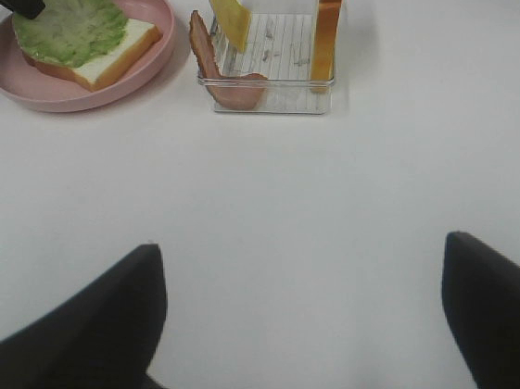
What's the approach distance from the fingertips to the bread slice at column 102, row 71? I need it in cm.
Still 38.0 cm.

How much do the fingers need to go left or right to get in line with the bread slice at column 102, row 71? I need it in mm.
I'd say 192 mm to the left.

